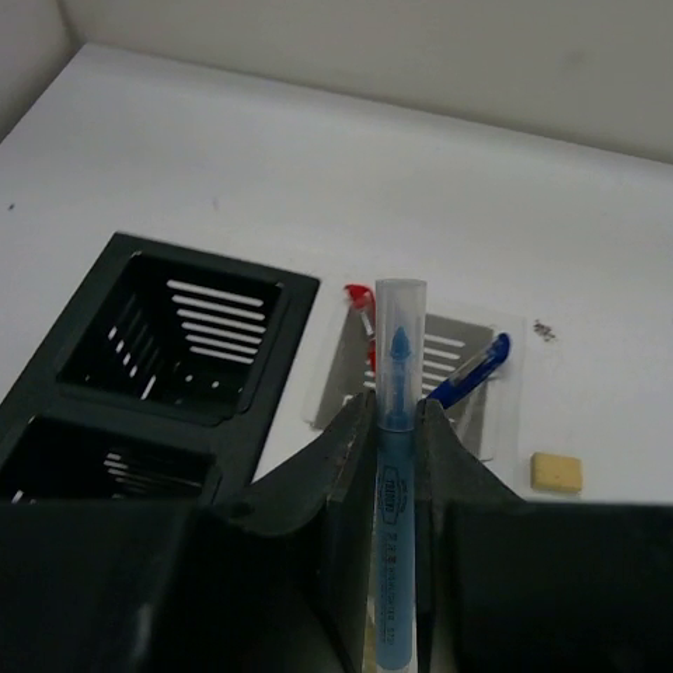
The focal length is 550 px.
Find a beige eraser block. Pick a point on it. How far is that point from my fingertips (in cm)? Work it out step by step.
Where the fingertips would meet: at (394, 407), depth ≈ 14.9 cm
Beige eraser block: at (553, 473), depth ≈ 36.6 cm
Ahead = object depth − fingertip depth = 36.6 − 14.9 = 21.7 cm
Right of the fingertips ≈ 9.8 cm
Down from the fingertips ≈ 6.9 cm
Straight-line distance = √(ahead² + right² + down²) = √(21.7² + 9.8² + 6.9²) = 24.8 cm
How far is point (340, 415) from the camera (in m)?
0.128
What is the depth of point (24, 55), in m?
0.502
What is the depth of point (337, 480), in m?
0.089
